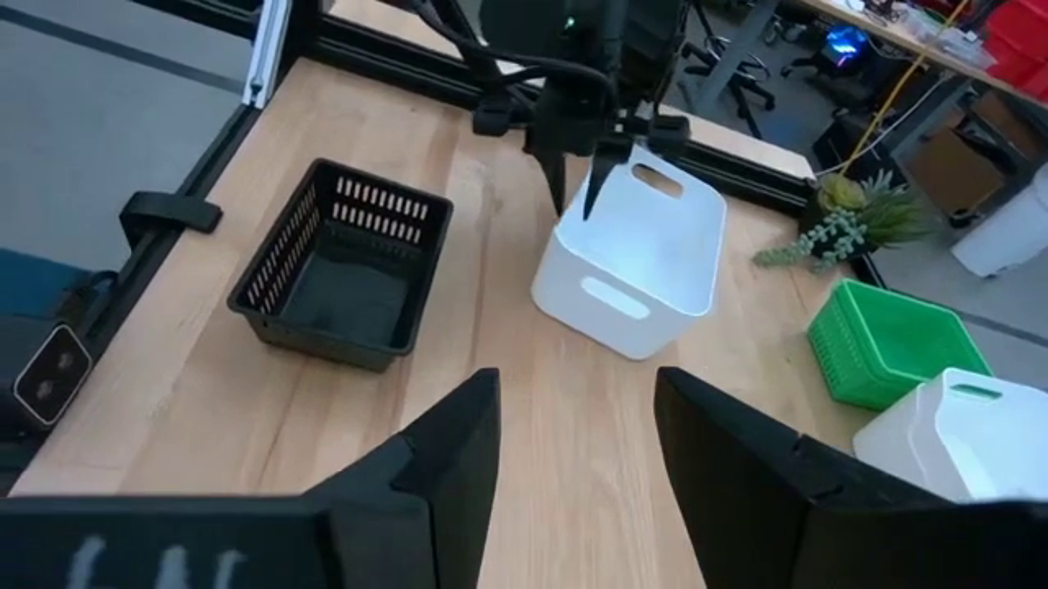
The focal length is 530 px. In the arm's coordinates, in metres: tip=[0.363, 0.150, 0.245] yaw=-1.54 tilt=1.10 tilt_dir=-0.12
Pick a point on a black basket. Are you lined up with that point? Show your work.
Black basket: pixel (329, 295)
Where the gripper would land if it went straight down: below the picture
Error right in the picture ≈ -0.099 m
Error up in the picture ≈ 0.206 m
Picture right, in the arm's axes = (cos(yaw), sin(yaw)) = (cos(-1.54), sin(-1.54)) = (0.031, -1.000)
Picture up, in the arm's axes = (-sin(yaw), cos(yaw)) = (1.000, 0.031)
Move = error right · picture right + error up · picture up = -0.099 · (0.031, -1.000) + 0.206 · (1.000, 0.031) = (0.203, 0.105) m
Target = tip + move = (0.363, 0.150) + (0.203, 0.105) = (0.566, 0.255) m
Length of the move = √(0.203² + 0.105²) = 0.229 m
Lined up (within 0.02 m)? 0.229 ≥ 0.02, so no
